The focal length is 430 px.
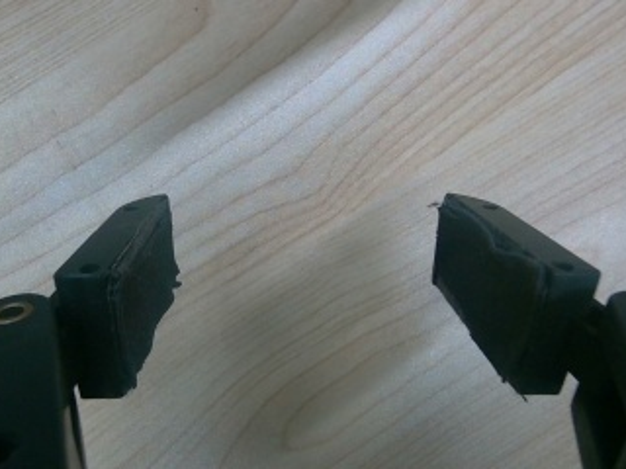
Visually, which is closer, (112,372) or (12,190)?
(112,372)

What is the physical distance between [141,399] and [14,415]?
0.235 ft

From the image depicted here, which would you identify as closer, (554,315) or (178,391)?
(554,315)

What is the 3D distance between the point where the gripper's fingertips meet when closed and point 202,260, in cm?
3.3

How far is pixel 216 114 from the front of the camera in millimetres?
126

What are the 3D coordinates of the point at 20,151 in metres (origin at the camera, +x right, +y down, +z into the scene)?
(-0.088, -0.025, 0.121)

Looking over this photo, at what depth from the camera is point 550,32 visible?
13.5 centimetres

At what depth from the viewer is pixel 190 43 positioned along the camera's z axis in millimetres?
128

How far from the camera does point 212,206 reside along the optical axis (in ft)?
0.402

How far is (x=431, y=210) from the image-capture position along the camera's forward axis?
0.415 ft

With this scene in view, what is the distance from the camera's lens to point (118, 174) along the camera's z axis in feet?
0.400

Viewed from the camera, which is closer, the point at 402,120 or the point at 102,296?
the point at 102,296

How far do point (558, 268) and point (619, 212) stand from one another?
0.075 meters

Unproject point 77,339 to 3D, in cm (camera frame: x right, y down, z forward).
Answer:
(-4.0, 1.8, 6.9)

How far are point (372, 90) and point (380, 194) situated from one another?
3.2cm

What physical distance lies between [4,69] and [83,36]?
1.03 inches

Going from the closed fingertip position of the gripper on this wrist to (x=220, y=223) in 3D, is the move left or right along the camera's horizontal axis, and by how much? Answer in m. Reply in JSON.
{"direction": "left", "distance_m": 0.023}

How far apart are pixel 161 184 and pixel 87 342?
63 mm

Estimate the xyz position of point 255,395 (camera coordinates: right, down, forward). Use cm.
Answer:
(-1.6, 4.5, 11.7)

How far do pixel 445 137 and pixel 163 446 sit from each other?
0.393ft

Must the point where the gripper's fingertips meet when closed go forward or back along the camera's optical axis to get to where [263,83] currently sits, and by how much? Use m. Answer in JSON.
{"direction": "forward", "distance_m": 0.020}

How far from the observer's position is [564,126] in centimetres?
13.2

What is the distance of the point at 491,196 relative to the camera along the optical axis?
12.8 centimetres

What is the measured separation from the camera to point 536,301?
7.4cm

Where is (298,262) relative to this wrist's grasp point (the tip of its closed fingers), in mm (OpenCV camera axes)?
(0, 13, 14)
